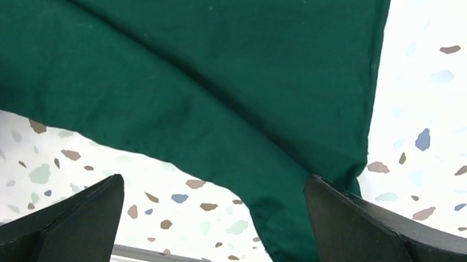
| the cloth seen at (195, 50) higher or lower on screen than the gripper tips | higher |
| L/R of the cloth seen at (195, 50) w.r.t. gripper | left |
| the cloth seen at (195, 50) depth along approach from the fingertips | 14.7 cm |
